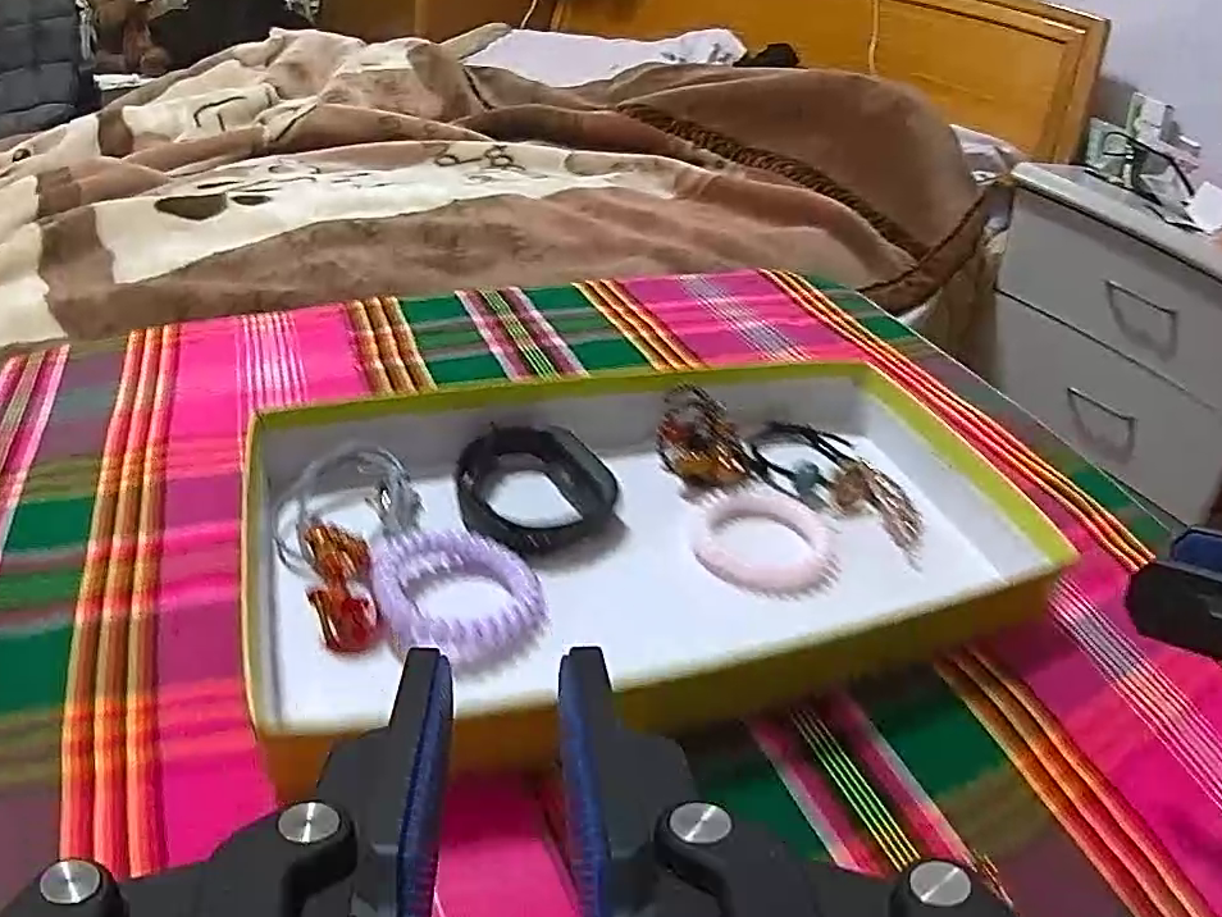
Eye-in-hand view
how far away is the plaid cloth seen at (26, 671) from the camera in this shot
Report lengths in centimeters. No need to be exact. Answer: Somewhere near 21 centimeters.
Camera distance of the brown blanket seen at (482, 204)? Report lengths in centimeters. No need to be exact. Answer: Approximately 80 centimeters.
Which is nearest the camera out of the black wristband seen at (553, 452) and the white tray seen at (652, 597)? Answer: The white tray sits closer.
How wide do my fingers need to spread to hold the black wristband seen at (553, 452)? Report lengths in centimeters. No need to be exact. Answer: Around 6 centimeters across.
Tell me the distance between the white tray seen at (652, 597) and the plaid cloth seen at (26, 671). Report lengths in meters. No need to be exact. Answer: Straight line: 0.21 meters.
